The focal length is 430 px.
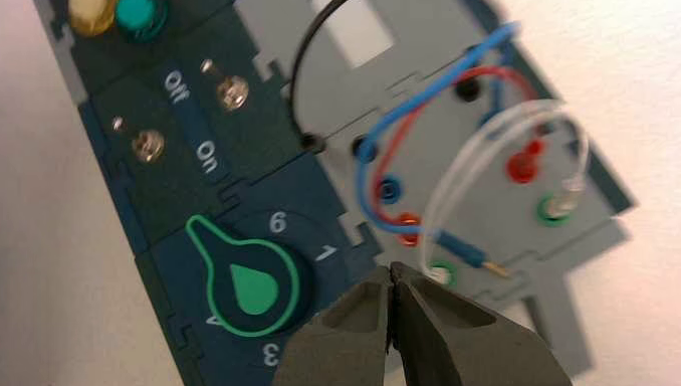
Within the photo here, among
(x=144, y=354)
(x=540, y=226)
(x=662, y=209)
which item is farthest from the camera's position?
(x=144, y=354)

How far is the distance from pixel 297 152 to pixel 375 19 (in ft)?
0.251

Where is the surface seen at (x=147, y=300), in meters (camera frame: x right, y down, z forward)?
(-0.136, 0.076, 0.308)

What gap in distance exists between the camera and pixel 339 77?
0.212 m

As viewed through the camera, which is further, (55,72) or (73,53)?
(55,72)

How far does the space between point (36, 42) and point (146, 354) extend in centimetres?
28.5

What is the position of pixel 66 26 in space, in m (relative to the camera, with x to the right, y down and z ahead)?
(-0.161, -0.098, 0.263)

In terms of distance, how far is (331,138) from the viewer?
8.11 inches

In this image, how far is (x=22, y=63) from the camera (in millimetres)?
384

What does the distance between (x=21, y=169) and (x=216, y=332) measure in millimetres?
272

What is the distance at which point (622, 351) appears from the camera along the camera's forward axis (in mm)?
229

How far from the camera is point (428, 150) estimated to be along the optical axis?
19.3 centimetres

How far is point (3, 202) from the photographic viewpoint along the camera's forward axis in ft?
1.184

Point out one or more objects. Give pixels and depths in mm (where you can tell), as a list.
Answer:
- loose blue plug (466, 247): 169 mm
- black wire (323, 16)
- clear wire (505, 125)
- red wire (475, 72)
- blue wire (426, 99)
- green knob (248, 286): 180 mm

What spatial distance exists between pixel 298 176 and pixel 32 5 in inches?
13.79

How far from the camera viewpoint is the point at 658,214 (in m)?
0.238

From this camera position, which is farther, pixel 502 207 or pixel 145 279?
pixel 145 279

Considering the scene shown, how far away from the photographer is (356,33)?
21.5 centimetres
